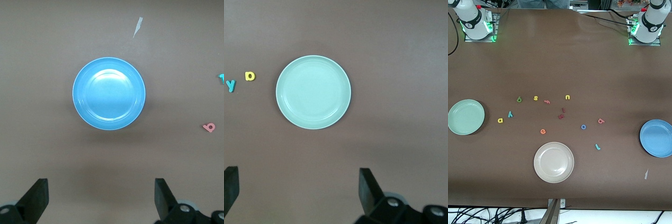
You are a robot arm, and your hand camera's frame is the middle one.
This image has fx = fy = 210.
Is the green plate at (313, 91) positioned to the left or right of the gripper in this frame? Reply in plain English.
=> The green plate at (313, 91) is positioned to the gripper's right.
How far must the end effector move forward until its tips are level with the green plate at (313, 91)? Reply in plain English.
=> For the fingertips to be even with the green plate at (313, 91), the arm must advance 40 cm.
